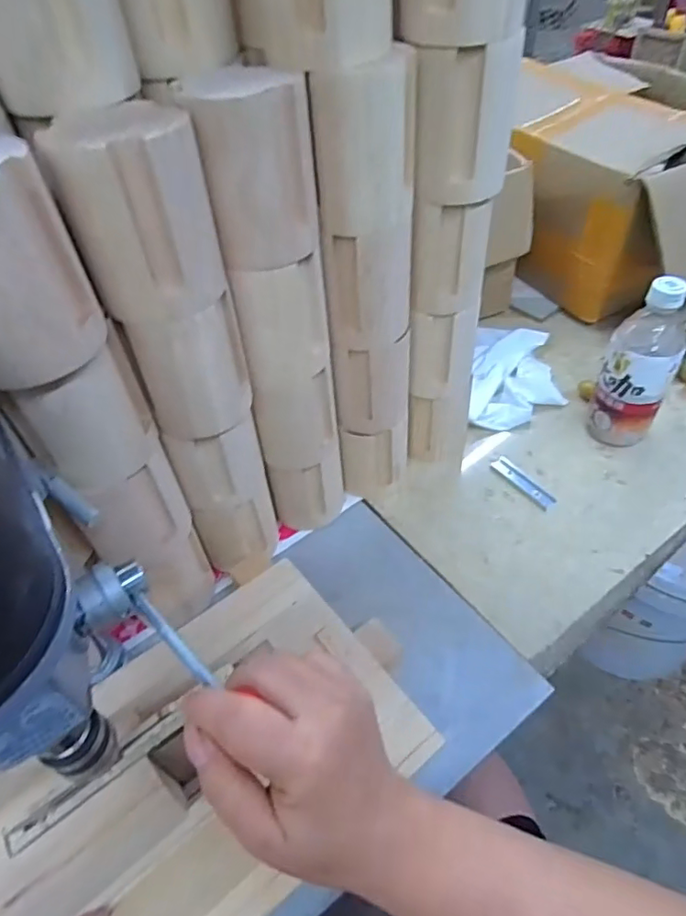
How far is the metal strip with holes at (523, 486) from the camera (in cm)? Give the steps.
Edges: (494, 460), (551, 507)
Physical size ~ 8.1 cm
Apparent size = sqrt((551 - 494)**2 + (507 - 460)**2) = 74 px
Focal length ~ 550 px
Depth = focal length * physical size / apparent size = 550 * 8.1 / 74 = 60.2 cm
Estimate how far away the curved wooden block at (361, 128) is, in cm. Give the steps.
Edges: (358, 66), (366, 232)
Physical size ~ 11.2 cm
Apparent size = sqrt((366 - 358)**2 + (232 - 66)**2) = 166 px
Depth = focal length * physical size / apparent size = 550 * 11.2 / 166 = 37.1 cm
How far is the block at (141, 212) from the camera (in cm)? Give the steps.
Edges: (108, 106), (158, 319)
Physical size ~ 12.9 cm
Apparent size = sqrt((158 - 108)**2 + (319 - 106)**2) = 219 px
Depth = focal length * physical size / apparent size = 550 * 12.9 / 219 = 32.4 cm
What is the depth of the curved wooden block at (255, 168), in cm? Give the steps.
Edges: (232, 66), (294, 264)
Physical size ~ 13.1 cm
Apparent size = sqrt((294 - 232)**2 + (264 - 66)**2) = 207 px
Depth = focal length * physical size / apparent size = 550 * 13.1 / 207 = 34.8 cm
